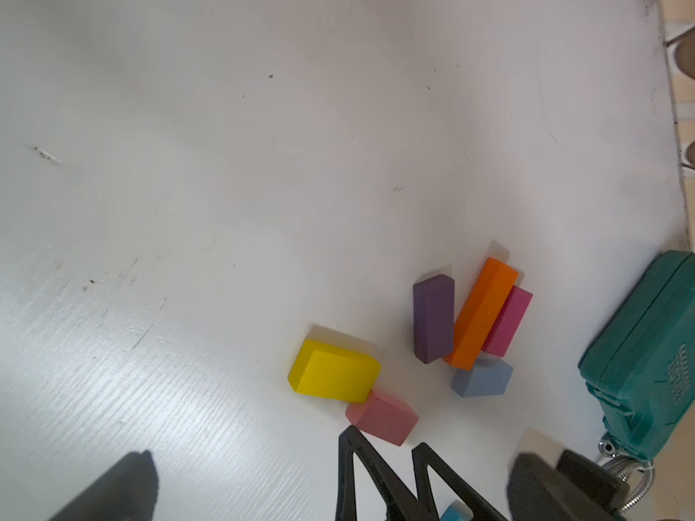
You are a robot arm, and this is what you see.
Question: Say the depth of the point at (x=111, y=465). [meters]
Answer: about 0.200 meters

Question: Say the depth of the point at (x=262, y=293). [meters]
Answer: about 0.214 meters

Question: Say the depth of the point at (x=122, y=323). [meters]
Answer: about 0.181 meters

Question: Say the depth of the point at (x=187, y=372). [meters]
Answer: about 0.206 meters

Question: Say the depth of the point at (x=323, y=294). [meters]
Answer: about 0.236 meters

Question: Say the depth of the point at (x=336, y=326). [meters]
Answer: about 0.249 meters

